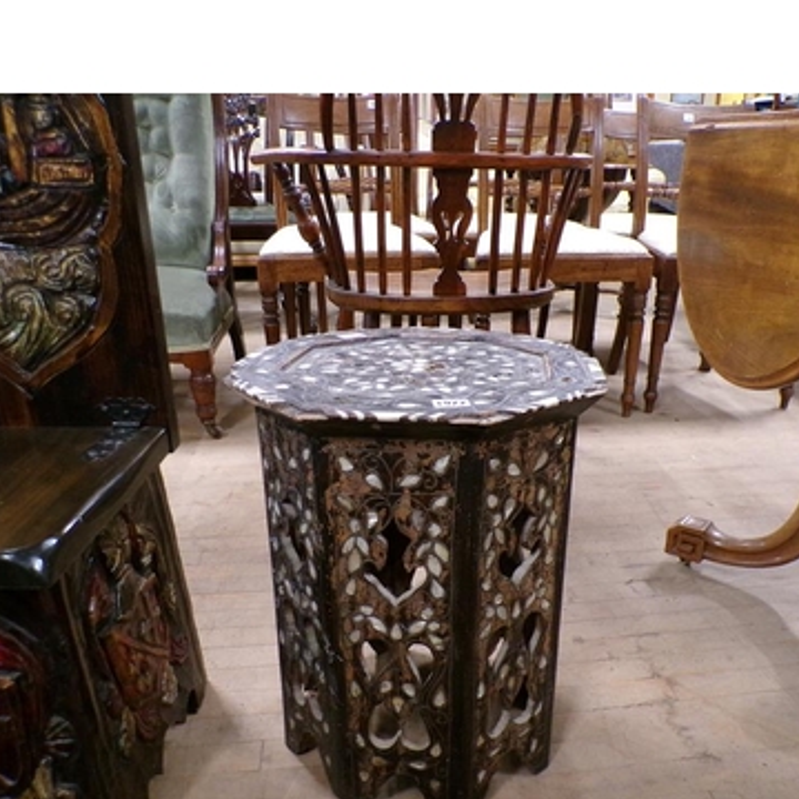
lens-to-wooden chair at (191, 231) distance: 7.6 feet.
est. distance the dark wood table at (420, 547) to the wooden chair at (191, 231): 4.9 feet.
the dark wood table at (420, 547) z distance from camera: 3.6 feet.
